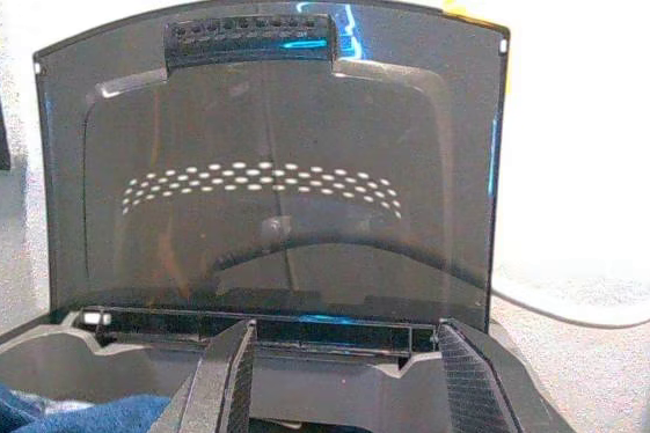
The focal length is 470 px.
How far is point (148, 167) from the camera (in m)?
0.441
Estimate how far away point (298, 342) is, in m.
0.435
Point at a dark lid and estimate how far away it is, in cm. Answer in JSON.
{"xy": [287, 159], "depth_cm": 41.6}
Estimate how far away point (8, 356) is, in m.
0.404
